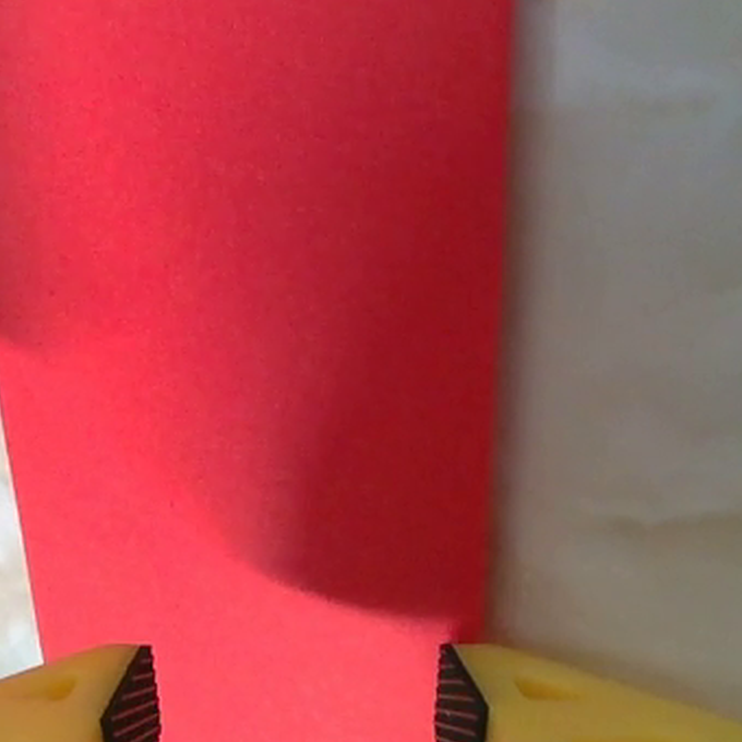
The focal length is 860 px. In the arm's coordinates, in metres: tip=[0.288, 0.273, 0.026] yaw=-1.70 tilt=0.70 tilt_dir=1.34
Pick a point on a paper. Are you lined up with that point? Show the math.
Paper: at (228, 156)
Where the gripper would land if it went straight down: (385, 609)
Offset right in the picture ≈ -0.023 m
Offset up in the picture ≈ 0.052 m
Picture right, in the arm's axes = (cos(yaw), sin(yaw)) = (cos(-1.70), sin(-1.70)) = (-0.129, -0.992)
Picture up, in the arm's axes = (-sin(yaw), cos(yaw)) = (0.992, -0.129)
Move = offset right × picture right + offset up × picture up = -0.023 × (-0.129, -0.992) + 0.052 × (0.992, -0.129) = (0.055, 0.016) m
New position = tip + move = (0.288, 0.273) + (0.055, 0.016) = (0.343, 0.289) m
Distance to move = √(0.055² + 0.016²) = 0.057 m
Lined up (within 0.02 m)? 0.057 ≥ 0.02, so no
